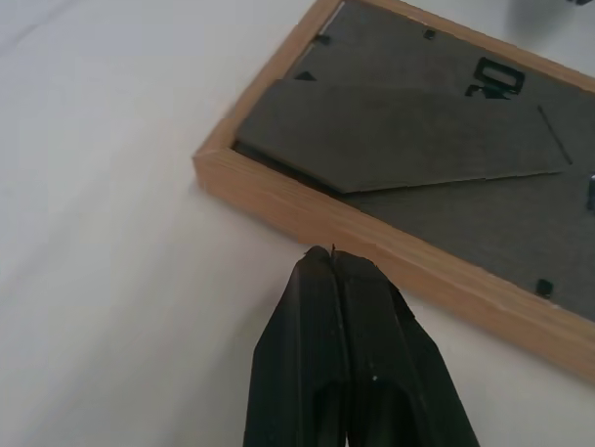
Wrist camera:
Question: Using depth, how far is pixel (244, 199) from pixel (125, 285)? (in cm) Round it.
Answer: ~5 centimeters.

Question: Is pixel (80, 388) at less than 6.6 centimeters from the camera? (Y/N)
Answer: N.

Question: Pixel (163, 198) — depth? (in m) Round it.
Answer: ~0.14 meters.

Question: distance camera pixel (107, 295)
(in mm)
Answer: ~120 millimeters.

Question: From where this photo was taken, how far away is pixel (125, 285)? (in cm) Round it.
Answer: ~12 centimeters.

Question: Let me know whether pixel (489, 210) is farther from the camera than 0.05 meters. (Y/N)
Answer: Y.

